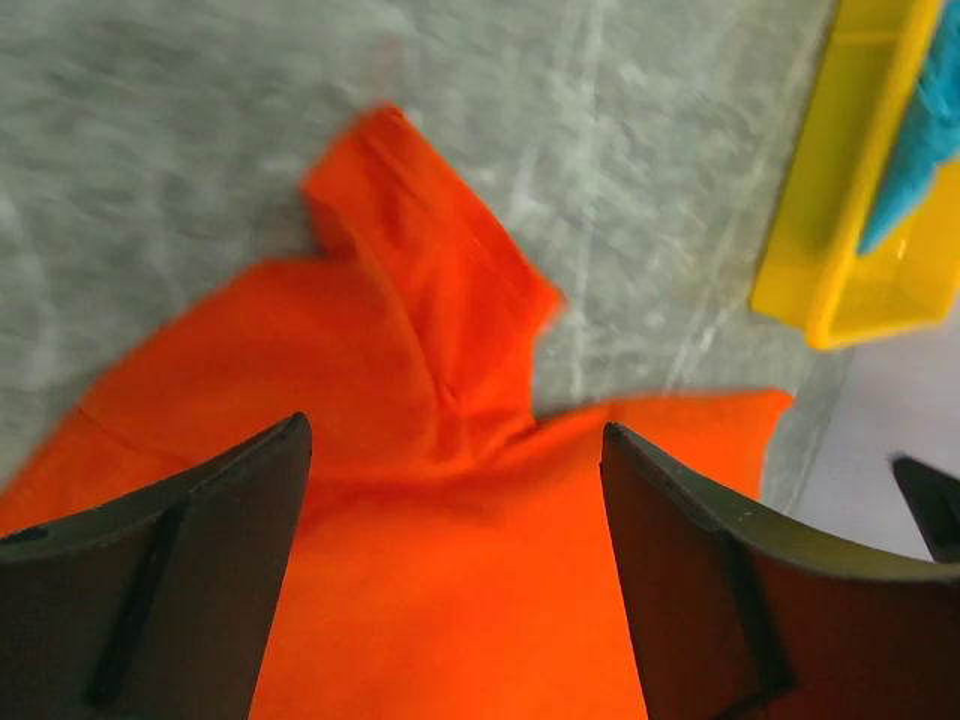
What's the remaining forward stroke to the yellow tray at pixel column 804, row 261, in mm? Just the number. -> 236
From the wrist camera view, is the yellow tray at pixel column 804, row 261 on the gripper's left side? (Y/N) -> N
